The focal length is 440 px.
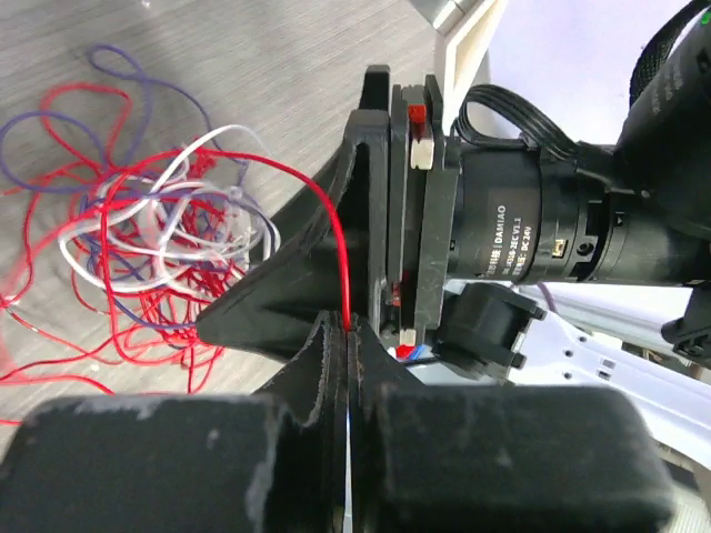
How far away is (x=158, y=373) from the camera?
294 mm

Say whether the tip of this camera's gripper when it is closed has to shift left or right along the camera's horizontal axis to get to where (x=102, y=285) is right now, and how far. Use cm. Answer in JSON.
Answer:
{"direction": "left", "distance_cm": 13.7}

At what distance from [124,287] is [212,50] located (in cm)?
15.3

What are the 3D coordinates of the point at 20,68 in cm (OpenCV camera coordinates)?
(-15.7, -9.4, 20.2)

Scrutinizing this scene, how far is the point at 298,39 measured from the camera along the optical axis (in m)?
0.312

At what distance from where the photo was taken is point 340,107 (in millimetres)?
359

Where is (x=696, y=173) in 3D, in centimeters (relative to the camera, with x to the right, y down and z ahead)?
(9.7, -2.7, 12.3)

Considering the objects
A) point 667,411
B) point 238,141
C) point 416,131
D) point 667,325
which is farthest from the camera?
point 667,411

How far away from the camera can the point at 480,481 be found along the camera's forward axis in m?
0.030

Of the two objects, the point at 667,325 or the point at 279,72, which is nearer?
the point at 667,325

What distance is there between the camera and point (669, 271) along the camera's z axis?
0.157 meters

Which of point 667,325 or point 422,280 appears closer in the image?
point 422,280

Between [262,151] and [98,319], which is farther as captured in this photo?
[262,151]

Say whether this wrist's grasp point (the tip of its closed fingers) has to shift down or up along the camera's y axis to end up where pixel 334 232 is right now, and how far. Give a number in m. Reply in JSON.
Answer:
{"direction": "up", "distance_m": 0.030}

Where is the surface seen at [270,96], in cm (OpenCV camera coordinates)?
(-6.1, -12.2, 30.6)

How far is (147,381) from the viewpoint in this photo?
29.0cm

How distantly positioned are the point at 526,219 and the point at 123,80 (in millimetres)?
220

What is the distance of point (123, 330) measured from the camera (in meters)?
0.268

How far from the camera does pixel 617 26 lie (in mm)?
457

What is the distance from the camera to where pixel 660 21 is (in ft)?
1.416

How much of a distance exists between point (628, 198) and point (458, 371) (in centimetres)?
28.2

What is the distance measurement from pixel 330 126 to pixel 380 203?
25.1 centimetres

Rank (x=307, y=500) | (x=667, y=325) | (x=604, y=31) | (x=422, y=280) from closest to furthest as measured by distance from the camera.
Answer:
(x=307, y=500), (x=422, y=280), (x=667, y=325), (x=604, y=31)

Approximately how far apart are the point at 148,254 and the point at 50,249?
0.156ft

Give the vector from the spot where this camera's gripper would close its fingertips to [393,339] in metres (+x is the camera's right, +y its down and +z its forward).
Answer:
(0.018, 0.010, 0.029)

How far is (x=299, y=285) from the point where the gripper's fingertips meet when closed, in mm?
24

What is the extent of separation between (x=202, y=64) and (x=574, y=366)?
355 millimetres
